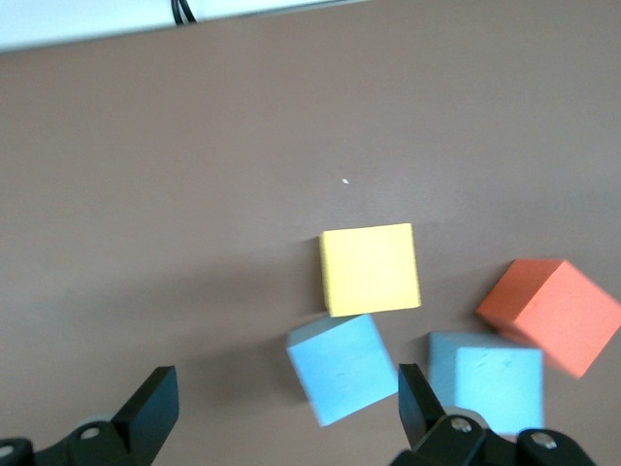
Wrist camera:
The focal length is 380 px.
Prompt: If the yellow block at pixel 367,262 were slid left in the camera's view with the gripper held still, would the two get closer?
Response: yes

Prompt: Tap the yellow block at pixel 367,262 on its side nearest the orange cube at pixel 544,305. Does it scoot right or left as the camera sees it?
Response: left

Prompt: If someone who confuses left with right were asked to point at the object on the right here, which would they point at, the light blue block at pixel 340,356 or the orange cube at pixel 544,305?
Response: the light blue block

